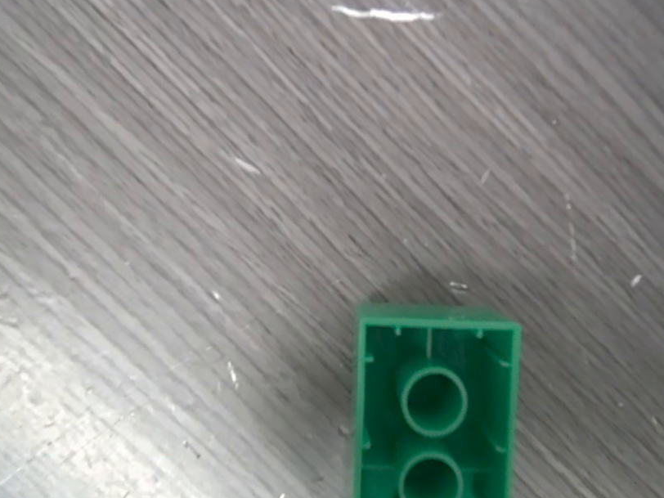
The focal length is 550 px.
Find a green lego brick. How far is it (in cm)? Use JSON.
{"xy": [470, 358], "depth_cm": 12.2}
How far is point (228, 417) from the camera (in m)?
0.129
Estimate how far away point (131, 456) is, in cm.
12.9
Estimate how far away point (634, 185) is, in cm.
12.8
